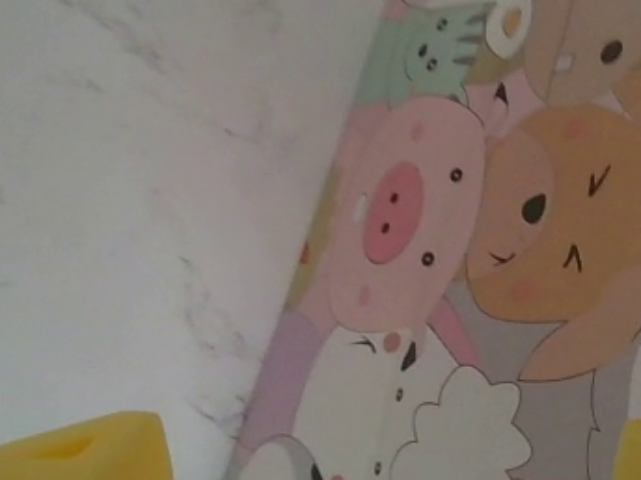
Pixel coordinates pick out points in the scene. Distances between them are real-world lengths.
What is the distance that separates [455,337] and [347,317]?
0.133ft

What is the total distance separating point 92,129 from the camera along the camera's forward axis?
0.185 meters

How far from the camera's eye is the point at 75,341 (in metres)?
0.191

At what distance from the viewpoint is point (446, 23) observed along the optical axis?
20.9cm

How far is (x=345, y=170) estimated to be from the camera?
8.87 inches

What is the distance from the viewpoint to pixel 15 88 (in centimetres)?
17.3

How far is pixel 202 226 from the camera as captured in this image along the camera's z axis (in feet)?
0.680

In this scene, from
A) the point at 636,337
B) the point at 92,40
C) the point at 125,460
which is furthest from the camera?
the point at 92,40

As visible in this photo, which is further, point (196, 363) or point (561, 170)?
point (196, 363)

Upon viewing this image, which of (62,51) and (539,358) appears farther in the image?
(62,51)

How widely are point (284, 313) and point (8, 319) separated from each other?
0.259 ft

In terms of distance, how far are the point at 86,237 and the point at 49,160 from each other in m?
0.021

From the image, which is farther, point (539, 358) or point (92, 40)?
point (92, 40)

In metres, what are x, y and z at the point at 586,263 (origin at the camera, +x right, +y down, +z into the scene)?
(0.056, 0.005, 0.150)

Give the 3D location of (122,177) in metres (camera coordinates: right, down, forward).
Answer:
(-0.051, -0.016, 0.192)

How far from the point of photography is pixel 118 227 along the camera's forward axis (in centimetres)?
19.3

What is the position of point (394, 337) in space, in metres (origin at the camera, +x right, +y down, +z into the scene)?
(0.019, 0.025, 0.188)

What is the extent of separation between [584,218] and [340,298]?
7.9cm

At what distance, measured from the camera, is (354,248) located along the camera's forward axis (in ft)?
0.691

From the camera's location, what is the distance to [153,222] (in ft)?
0.651

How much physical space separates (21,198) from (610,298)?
136 millimetres

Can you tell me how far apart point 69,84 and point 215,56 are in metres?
0.040

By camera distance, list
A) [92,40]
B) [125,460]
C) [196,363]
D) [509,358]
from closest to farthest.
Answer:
[125,460]
[509,358]
[92,40]
[196,363]
